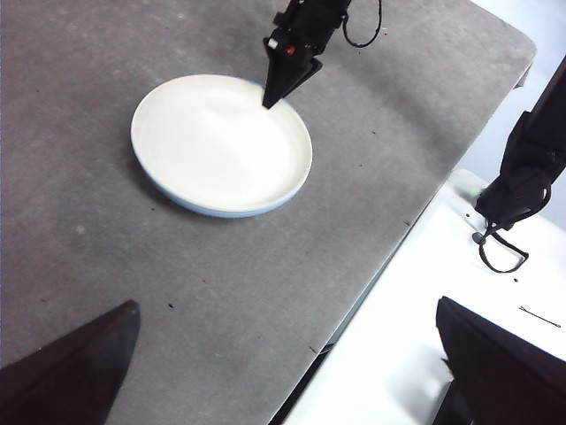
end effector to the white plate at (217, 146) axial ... 41.5 centimeters.
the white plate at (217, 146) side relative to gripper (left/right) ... Left.
